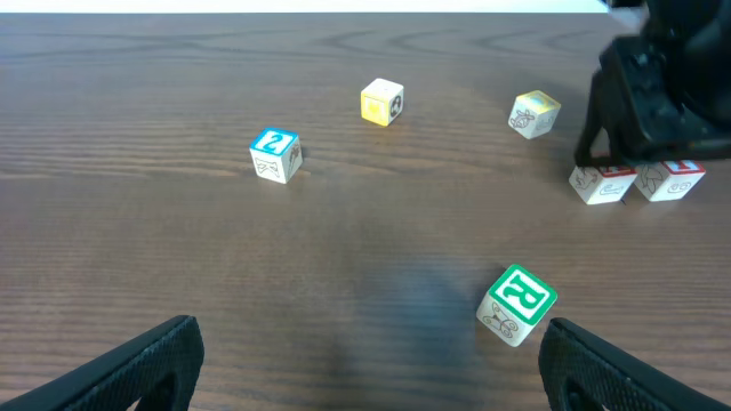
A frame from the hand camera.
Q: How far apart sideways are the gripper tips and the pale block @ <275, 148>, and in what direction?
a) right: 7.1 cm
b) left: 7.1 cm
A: b
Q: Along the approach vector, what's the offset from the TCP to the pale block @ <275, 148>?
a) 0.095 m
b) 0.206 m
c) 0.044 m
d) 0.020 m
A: b
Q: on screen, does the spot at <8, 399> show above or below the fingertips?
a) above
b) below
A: b
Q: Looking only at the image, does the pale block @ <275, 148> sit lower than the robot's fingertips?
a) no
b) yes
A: a
